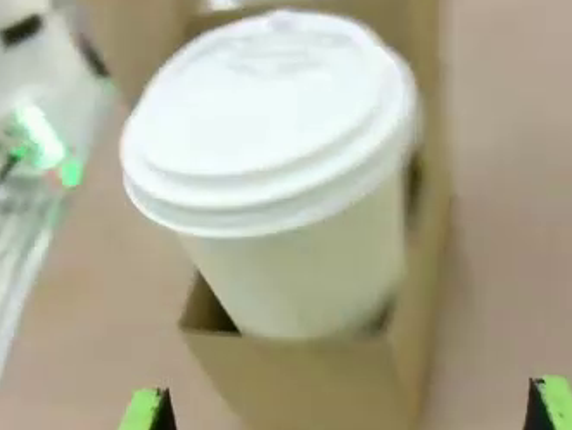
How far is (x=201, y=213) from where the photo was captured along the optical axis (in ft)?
0.556

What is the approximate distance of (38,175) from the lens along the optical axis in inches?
29.26

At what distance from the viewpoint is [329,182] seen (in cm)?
16.3

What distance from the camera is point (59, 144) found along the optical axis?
2.413 feet

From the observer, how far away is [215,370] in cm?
26.2

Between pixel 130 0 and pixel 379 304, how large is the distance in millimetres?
140

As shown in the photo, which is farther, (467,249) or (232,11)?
(467,249)

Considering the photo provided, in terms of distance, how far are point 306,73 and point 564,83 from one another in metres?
0.316

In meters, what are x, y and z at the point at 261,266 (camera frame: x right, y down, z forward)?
(-0.007, 0.015, 0.187)

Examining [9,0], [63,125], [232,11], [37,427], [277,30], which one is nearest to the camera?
[277,30]

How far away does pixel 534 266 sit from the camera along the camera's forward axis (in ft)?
1.048

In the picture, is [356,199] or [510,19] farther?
[510,19]

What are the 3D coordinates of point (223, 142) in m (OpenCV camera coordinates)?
(-0.017, -0.020, 0.171)

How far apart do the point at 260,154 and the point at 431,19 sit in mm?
95

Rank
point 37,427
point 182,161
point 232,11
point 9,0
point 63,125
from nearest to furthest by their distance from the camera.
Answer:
point 182,161
point 232,11
point 37,427
point 9,0
point 63,125

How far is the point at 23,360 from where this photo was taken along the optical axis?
363mm

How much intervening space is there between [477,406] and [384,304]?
0.287 ft

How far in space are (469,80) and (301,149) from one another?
0.331 m

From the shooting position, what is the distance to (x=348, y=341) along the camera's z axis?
224 mm

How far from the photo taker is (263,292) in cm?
20.0

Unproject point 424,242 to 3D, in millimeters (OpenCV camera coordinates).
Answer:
(60, 12, 271)

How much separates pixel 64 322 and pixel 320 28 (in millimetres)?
266
